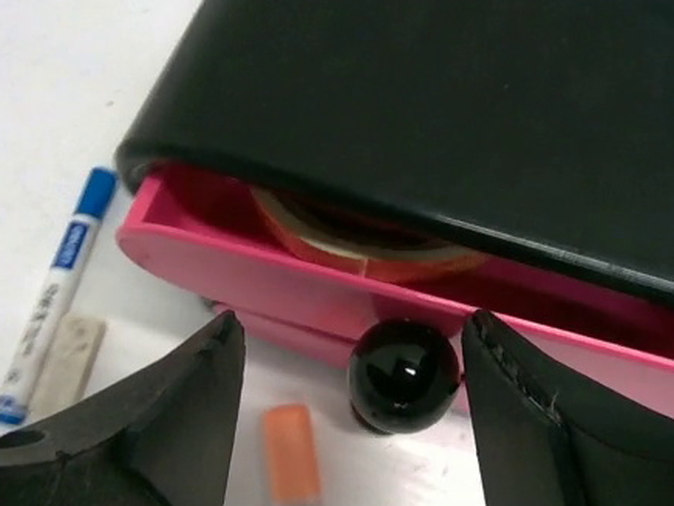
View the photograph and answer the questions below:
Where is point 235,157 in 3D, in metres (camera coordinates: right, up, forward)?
(-0.026, 0.025, 0.158)

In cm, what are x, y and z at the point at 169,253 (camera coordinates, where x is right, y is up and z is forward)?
(-4.9, 0.0, 18.1)

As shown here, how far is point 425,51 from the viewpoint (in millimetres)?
169

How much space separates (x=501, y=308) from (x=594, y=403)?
0.088m

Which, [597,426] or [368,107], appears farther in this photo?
[368,107]

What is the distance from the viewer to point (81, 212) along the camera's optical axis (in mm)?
339

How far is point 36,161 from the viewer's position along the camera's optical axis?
0.365 metres

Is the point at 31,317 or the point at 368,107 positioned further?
the point at 31,317

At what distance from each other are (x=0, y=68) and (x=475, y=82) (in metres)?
0.348

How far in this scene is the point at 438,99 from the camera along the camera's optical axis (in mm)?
163

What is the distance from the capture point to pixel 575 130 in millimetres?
159

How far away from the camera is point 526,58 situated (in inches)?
6.62

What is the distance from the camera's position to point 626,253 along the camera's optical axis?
14.6 cm

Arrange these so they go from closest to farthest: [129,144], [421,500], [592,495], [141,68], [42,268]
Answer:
1. [592,495]
2. [129,144]
3. [421,500]
4. [42,268]
5. [141,68]

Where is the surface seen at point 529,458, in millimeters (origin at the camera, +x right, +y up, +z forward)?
(29, -31, 92)

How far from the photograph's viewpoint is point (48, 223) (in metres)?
0.349

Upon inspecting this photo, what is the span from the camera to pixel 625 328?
0.164 metres

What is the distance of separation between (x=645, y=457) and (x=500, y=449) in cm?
5.6

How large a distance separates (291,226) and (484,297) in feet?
0.197

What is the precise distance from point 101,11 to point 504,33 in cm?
33.3

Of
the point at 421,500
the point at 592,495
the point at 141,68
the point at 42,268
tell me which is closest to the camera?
the point at 592,495

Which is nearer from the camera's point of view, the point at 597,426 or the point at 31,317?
the point at 597,426
